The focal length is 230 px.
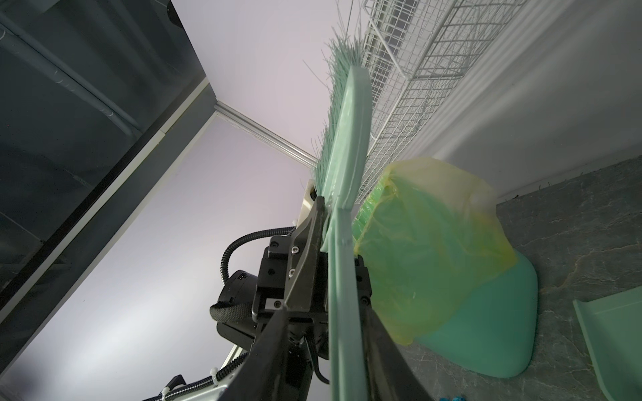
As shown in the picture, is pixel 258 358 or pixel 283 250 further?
pixel 283 250

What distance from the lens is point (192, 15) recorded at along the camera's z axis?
698 millimetres

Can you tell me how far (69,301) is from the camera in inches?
30.27

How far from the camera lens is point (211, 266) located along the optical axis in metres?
0.814

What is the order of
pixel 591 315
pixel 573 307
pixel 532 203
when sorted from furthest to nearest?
pixel 532 203 → pixel 573 307 → pixel 591 315

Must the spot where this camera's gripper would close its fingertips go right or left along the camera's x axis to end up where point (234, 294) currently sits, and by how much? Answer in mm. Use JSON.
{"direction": "left", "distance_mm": 98}

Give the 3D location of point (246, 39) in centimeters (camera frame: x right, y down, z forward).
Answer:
(-22.2, -40.9, 63.9)

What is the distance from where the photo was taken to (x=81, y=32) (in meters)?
1.273

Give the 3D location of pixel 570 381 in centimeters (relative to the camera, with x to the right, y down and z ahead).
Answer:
(27.0, 19.4, 24.7)

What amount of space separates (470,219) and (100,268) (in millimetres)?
1137

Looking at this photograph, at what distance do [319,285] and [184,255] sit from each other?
0.837m

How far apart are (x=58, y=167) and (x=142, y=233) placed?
44.59 inches

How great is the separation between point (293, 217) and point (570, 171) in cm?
73.8

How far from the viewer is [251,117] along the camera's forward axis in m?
0.999

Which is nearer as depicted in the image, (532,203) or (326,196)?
(326,196)

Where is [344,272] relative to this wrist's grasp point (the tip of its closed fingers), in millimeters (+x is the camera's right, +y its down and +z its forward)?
(10, -19, 3)

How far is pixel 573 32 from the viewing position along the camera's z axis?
0.884ft

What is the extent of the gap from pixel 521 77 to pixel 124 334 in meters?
1.194

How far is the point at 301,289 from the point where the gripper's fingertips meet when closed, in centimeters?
7.5

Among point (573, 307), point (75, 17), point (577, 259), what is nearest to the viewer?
point (573, 307)

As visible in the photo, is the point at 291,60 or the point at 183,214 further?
the point at 183,214

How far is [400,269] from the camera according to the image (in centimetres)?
27.8

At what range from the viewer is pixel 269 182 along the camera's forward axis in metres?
0.917

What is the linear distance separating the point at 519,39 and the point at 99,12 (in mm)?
2035

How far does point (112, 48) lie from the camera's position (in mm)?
1415

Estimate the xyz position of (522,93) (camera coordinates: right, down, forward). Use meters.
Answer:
(0.305, -0.144, 0.347)

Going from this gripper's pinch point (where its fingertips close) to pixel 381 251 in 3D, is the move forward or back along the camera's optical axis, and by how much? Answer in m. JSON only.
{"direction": "forward", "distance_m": 0.192}
